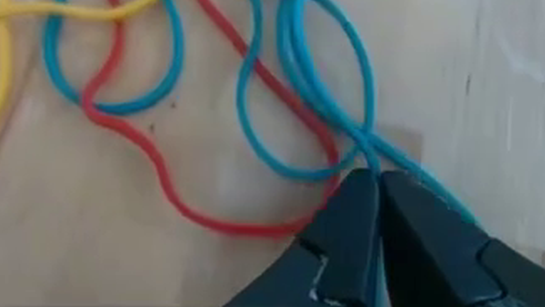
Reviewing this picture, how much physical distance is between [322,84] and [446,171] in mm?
34

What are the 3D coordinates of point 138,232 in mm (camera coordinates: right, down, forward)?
(-27, 16, 117)

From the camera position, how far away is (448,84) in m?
0.121

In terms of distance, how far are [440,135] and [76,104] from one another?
79 millimetres

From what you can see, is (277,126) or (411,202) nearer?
(411,202)

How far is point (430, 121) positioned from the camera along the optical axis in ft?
0.394

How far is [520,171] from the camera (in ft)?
0.387

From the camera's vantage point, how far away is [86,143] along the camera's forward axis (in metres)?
0.120

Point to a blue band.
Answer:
(299, 7)

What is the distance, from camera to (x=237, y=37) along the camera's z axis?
0.123 metres

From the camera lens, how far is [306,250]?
0.073 m

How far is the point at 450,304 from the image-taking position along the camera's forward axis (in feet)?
0.220

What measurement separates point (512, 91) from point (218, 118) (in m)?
0.067

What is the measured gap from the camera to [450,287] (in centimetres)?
6.6

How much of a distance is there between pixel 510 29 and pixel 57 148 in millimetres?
105

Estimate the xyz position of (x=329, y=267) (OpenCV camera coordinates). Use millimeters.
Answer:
(7, 14, 68)

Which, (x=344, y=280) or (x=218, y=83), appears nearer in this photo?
(x=344, y=280)
